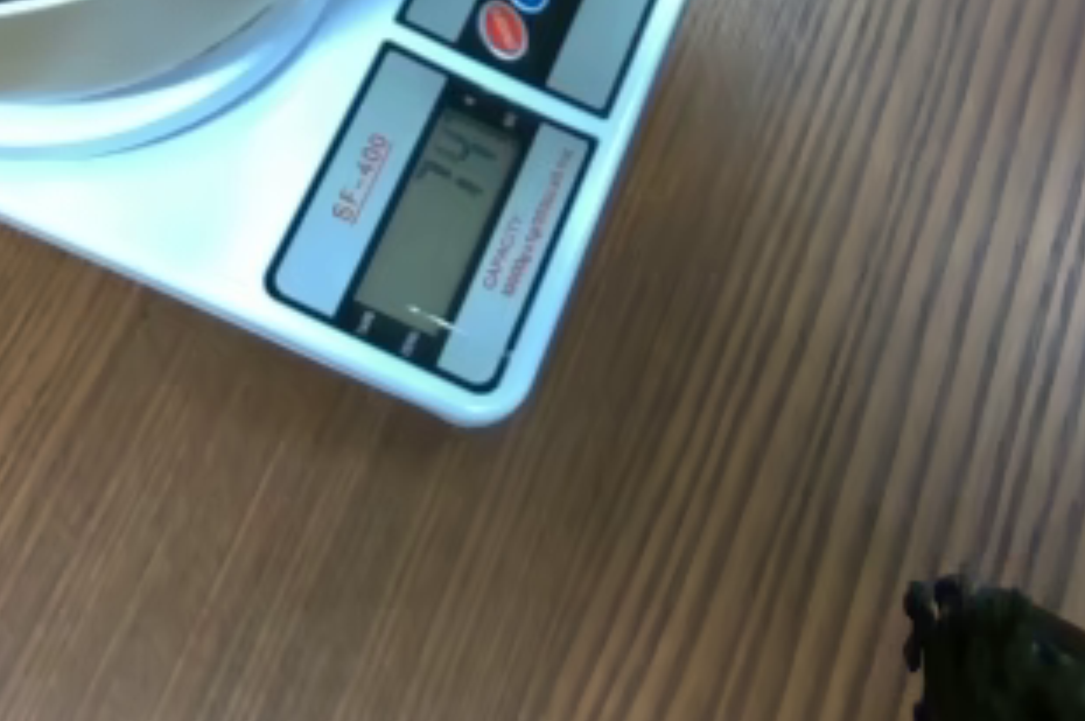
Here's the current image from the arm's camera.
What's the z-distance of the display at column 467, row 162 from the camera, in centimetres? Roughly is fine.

Approx. 26 centimetres.

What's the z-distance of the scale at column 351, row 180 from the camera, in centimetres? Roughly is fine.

Approx. 26 centimetres.

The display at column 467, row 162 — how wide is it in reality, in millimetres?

Approx. 20 millimetres.

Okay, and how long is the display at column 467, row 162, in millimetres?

Approx. 51 millimetres.

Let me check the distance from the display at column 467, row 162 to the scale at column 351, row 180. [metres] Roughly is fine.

Approx. 0.03 metres.

